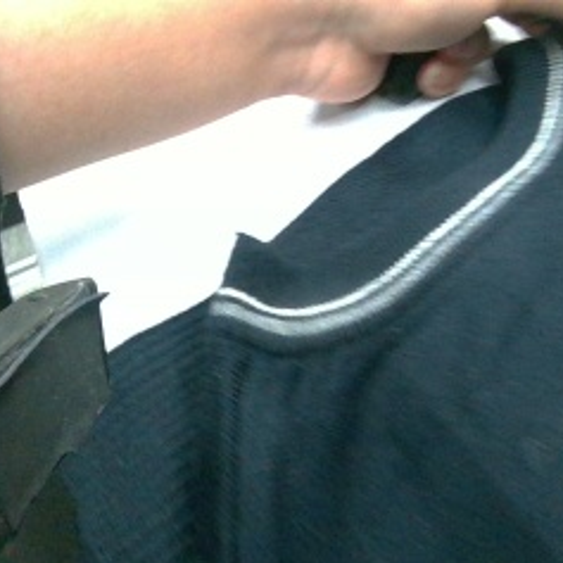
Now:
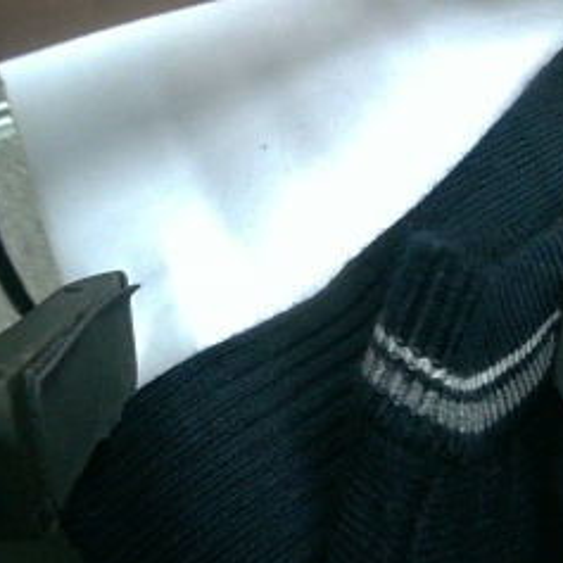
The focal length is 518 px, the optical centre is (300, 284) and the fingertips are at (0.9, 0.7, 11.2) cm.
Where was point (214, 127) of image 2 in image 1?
[161, 225]
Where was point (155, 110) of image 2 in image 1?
[124, 219]
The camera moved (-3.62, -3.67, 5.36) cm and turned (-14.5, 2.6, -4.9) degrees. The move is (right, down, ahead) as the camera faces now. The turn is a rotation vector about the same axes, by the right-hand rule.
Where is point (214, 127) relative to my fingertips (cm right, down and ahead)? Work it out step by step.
In image 1: (161, 225)
Lens distortion: small
With the camera's turn undone = (161, 225) rotated by (14.5, -2.6, 4.9) degrees = (137, 69)
Shift in x = 137 - 214 = -77 px
Pixels from centre = 137 - 300 = -163 px
Depth = (focal length * move right - pixels from centre * move ahead) / shift = (518 * (-3.62) - (-163) * 5.36) / (-77) = (-1875.16 - (-873.68)) / (-77) = -1001.48 / (-77) = 13.0 cm
Right of the camera = (x - centre x) * depth / focal length = (214 - 300) * 13.0 / 518 = -2.2 cm
Down from the camera = (y - centre y) * depth / focal length = (127 - 284) * 13.0 / 518 = -3.9 cm
Offset = (right, down, depth) - fingertips = (-2.2, -3.9, 13.0) - (0.9, 0.7, 11.2) = (-3.1, -4.6, 1.8) cm
Between the fingers? no
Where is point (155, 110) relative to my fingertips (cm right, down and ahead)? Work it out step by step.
In image 1: (124, 219)
Lens distortion: small
With the camera's turn undone = (124, 219) rotated by (14.5, -2.6, 4.9) degrees = (96, 58)
Shift in x = 96 - 155 = -59 px
Pixels from centre = 96 - 300 = -204 px
Depth = (focal length * move right - pixels from centre * move ahead) / shift = (518 * (-3.62) - (-204) * 5.36) / (-59) = (-1875.16 - (-1093.44)) / (-59) = -781.72 / (-59) = 13.2 cm
Right of the camera = (x - centre x) * depth / focal length = (155 - 300) * 13.2 / 518 = -3.7 cm
Down from the camera = (y - centre y) * depth / focal length = (110 - 284) * 13.2 / 518 = -4.4 cm
Offset = (right, down, depth) - fingertips = (-3.7, -4.4, 13.2) - (0.9, 0.7, 11.2) = (-4.6, -5.1, 2.0) cm
Between the fingers? no
